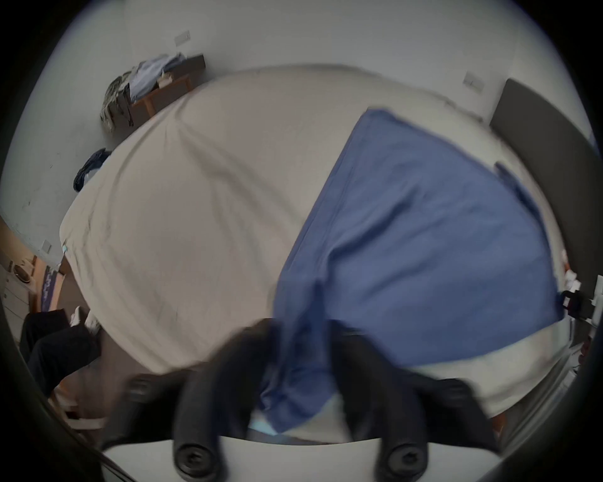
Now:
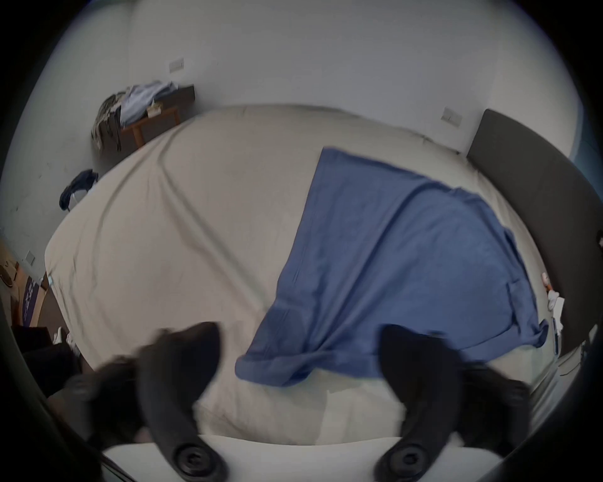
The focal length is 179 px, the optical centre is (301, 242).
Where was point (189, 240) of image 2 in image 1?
[213, 171]
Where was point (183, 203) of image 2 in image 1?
[206, 144]
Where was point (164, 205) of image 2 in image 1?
[186, 148]
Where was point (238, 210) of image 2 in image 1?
[263, 143]
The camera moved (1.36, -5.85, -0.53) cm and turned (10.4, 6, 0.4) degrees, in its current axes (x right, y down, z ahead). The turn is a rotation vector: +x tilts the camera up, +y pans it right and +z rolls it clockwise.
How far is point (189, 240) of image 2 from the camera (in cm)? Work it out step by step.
Same point in image 1: (213, 171)
Lens distortion: too large to triangulate
Estimated depth ≈ 23.1 cm
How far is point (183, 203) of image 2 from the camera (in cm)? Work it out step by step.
Same point in image 1: (206, 144)
Lens distortion: too large to triangulate
Estimated depth ≈ 28.1 cm
